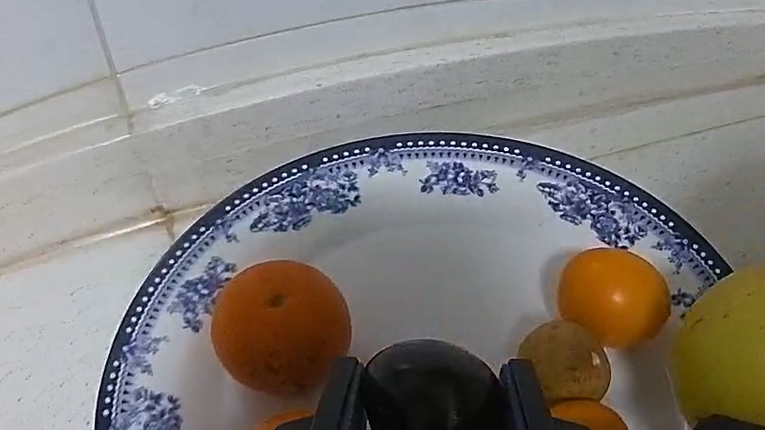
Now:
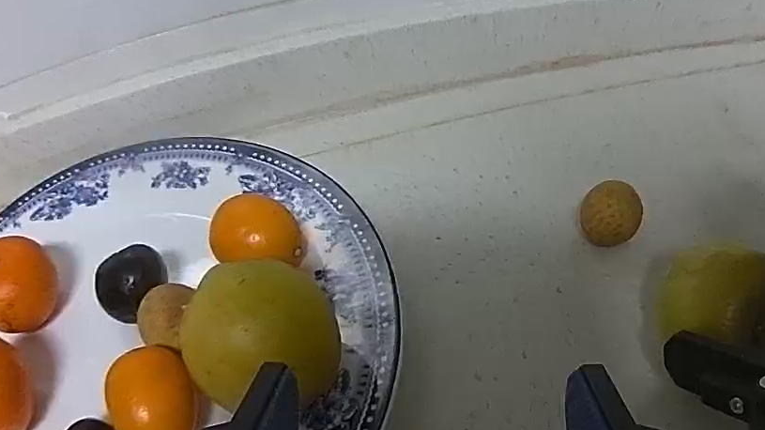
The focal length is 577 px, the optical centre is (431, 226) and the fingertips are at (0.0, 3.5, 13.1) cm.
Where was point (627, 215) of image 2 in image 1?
out of view
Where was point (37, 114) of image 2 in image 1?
[250, 90]
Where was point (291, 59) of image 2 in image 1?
[568, 53]
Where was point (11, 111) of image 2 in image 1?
[208, 84]
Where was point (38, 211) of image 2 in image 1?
[261, 219]
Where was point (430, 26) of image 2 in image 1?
[687, 34]
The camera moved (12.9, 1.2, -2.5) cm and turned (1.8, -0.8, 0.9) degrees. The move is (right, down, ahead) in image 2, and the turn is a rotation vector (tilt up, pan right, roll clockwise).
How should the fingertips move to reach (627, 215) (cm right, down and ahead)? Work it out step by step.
Match in image 1: out of view, so can't triangulate
Depth by eye ≈ 21.7 cm
Right of the camera ≈ 7.7 cm
Down from the camera ≈ -0.4 cm
Offset = (right, down, depth) − fingertips = (7.7, -0.4, 21.7) − (0.0, 3.5, 13.1) = (7.7, -3.9, 8.6) cm
Between the fingers? no
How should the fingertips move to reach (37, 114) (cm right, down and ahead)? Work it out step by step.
Match in image 1: (250, 90)
Lens distortion: too large to triangulate
Depth by eye ≈ 23.2 cm
Right of the camera ≈ -19.4 cm
Down from the camera ≈ -5.6 cm
Offset = (right, down, depth) − fingertips = (-19.4, -5.6, 23.2) − (0.0, 3.5, 13.1) = (-19.4, -9.1, 10.1) cm
Between the fingers? no
